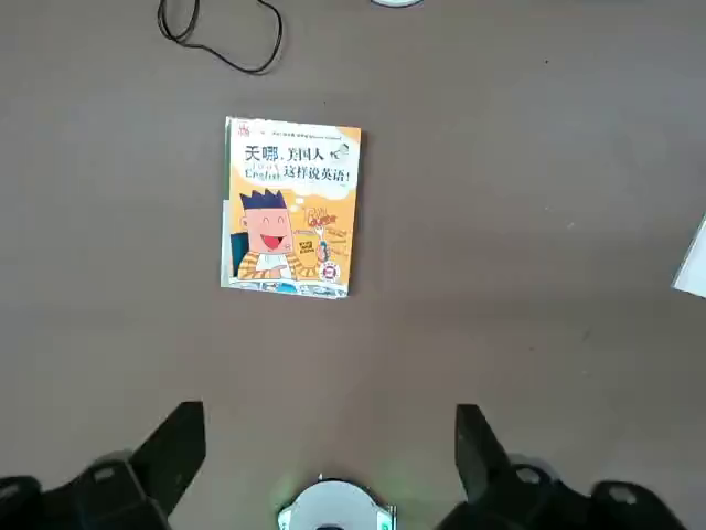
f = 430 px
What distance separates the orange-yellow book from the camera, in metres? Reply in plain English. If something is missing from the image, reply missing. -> The z-distance from the camera to the orange-yellow book is 0.595 meters.
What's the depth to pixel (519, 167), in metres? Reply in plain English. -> The distance from the camera to pixel (519, 167) is 0.599 meters.
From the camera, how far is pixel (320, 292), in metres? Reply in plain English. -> The distance between the lens and pixel (320, 292) is 0.621 meters.
